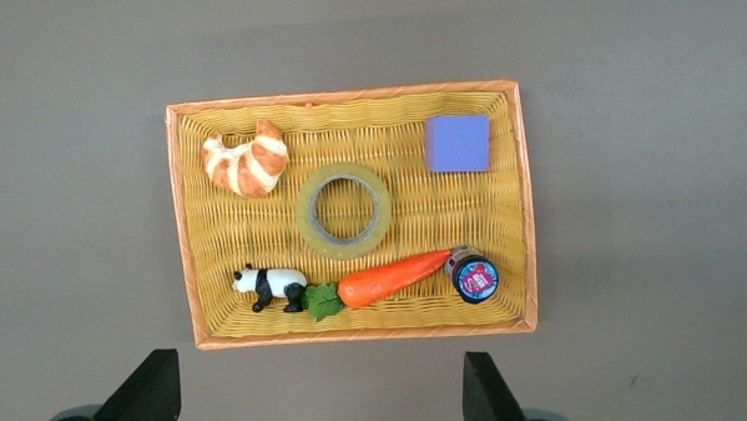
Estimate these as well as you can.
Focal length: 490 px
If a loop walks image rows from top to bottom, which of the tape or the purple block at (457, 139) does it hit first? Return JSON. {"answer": "the purple block"}
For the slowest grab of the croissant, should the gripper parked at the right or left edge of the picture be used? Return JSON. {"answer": "right"}
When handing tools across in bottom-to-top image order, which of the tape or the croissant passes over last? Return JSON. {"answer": "the croissant"}
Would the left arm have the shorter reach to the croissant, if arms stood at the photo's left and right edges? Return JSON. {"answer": "yes"}
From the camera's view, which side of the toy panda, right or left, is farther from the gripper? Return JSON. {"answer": "left"}
